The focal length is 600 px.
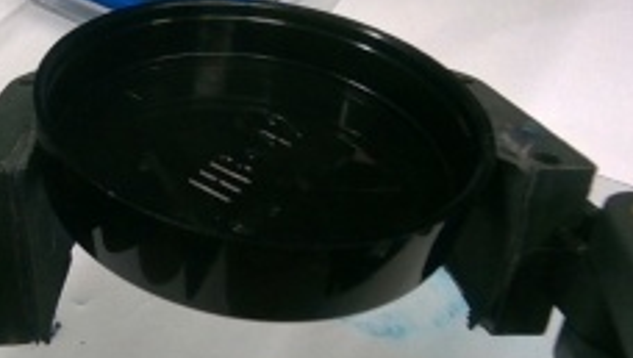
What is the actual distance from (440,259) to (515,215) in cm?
1.2

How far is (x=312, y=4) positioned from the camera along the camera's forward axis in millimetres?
221

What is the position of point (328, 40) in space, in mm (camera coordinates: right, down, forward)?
(2, -28, 122)

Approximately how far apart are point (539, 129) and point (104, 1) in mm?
158

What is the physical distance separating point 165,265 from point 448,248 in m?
0.04

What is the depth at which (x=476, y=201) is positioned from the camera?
0.09m

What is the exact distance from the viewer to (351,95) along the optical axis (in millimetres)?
122

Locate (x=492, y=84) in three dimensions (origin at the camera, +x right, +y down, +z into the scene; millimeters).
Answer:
(55, -30, 203)

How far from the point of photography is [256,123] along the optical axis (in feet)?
0.37

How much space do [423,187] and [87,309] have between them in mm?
98

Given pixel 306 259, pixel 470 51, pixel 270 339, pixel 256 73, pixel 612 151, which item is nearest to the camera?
pixel 306 259

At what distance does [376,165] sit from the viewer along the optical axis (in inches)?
4.24

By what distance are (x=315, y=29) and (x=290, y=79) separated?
0.44 inches

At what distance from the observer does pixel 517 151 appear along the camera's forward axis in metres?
0.09

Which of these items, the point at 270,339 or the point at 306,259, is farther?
the point at 270,339

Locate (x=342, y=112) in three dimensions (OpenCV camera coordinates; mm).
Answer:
(5, -13, 119)

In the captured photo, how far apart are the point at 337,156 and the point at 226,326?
6.7 cm

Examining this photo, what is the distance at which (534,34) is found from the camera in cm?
21.6

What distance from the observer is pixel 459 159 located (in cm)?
10.1

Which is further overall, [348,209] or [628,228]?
[348,209]

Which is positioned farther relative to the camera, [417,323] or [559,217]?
[417,323]

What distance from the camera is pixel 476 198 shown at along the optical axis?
0.09 meters

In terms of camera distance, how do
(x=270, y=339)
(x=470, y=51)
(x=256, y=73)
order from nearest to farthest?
(x=256, y=73), (x=270, y=339), (x=470, y=51)
